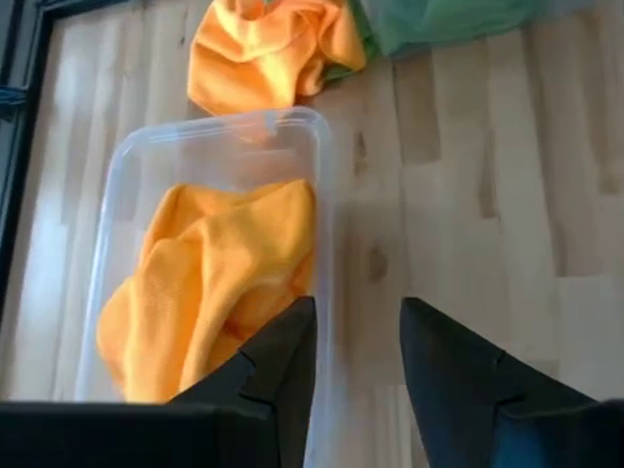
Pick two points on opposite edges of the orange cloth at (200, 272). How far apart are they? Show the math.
Physical size ≈ 19.2 cm
Endpoints: (102, 355), (308, 183)
Apparent size = √((308 − 102)² + (355 − 183)²) = 268 px
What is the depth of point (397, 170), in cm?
43.8
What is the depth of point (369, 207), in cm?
43.7
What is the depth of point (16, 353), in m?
0.514
